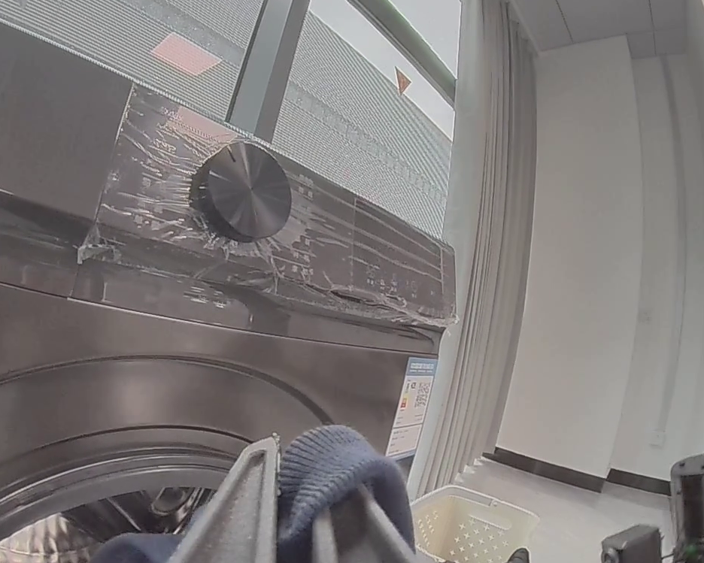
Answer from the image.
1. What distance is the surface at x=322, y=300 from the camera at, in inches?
Roughly 11 inches.
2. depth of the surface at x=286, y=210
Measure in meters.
Roughly 0.24 meters.
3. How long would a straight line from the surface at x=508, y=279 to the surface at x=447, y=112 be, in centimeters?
Roughly 98 centimeters.
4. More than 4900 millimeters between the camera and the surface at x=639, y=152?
No.
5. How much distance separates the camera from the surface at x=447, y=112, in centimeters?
Roughly 201 centimeters.
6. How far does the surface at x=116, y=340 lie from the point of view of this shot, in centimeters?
Roughly 18 centimeters.
